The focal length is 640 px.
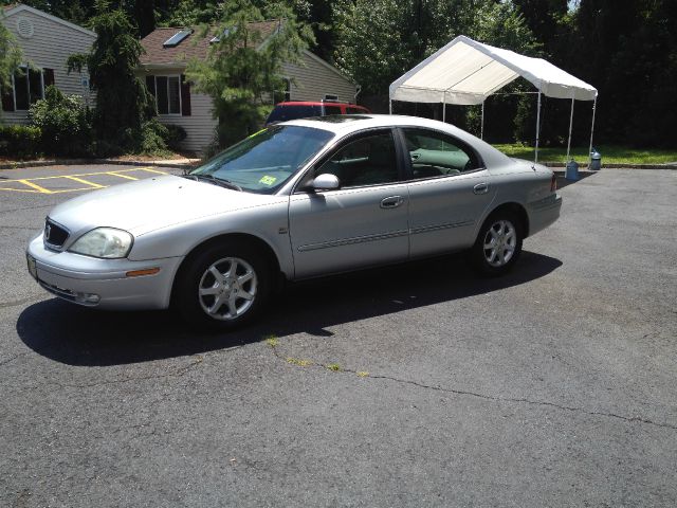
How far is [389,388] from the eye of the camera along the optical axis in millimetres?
3820

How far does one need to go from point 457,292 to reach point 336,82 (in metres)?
23.6

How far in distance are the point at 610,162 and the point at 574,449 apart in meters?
17.7

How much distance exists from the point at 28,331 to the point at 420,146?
349 cm

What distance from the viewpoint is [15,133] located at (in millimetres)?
18641

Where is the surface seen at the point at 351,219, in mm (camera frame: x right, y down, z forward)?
(105, -272, 5047)

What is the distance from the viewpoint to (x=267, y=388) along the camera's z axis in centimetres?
377

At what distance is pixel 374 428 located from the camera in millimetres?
3363

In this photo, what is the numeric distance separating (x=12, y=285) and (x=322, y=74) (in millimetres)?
22728

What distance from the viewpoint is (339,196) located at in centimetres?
501

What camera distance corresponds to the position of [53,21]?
22.7 metres

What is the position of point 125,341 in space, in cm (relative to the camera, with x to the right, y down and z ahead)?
(-149, 61, 445)

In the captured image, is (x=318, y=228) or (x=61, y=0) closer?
(x=318, y=228)

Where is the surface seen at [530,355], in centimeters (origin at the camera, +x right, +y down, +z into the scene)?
(132, 70, 439)

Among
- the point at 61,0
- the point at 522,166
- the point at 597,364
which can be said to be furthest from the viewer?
the point at 61,0

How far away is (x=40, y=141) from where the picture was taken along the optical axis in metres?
19.6

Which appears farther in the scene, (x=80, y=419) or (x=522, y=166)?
(x=522, y=166)

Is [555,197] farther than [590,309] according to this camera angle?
Yes

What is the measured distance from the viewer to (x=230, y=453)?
10.1 ft

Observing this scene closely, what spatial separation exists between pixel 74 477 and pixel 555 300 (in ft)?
13.9

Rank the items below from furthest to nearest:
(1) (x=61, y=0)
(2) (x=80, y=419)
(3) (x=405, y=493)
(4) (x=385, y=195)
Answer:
(1) (x=61, y=0), (4) (x=385, y=195), (2) (x=80, y=419), (3) (x=405, y=493)

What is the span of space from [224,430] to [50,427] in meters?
0.89

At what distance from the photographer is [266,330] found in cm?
473
